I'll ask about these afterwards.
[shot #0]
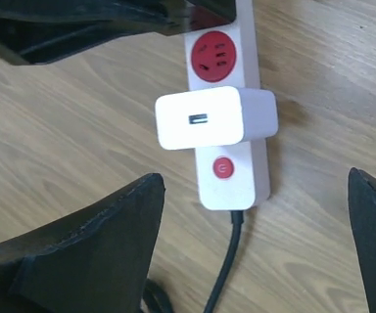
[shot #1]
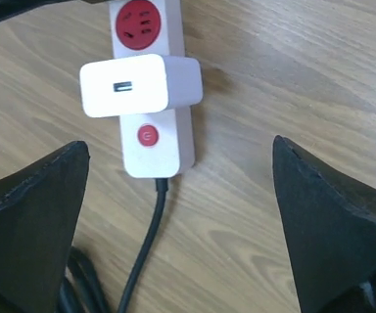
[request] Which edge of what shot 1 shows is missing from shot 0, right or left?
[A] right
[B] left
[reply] A
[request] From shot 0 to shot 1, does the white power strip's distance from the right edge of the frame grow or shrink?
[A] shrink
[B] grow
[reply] B
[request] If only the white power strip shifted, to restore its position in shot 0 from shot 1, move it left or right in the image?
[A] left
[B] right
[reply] B
